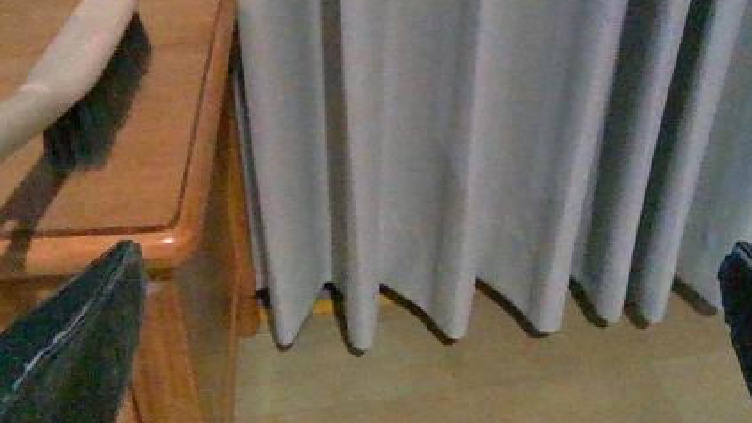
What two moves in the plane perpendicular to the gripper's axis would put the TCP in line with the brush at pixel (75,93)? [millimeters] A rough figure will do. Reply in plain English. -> Shift 177mm left and 125mm down.
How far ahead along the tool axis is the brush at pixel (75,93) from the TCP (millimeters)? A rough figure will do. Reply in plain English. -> It's 279mm.
